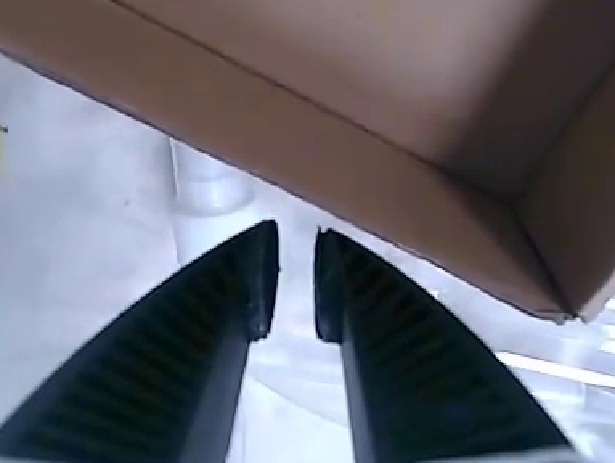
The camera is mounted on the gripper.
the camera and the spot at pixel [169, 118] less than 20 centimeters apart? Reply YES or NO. YES
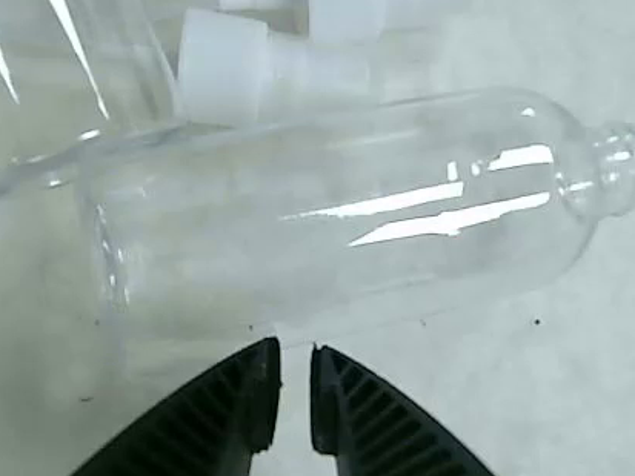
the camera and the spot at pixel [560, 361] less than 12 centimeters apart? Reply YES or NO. NO
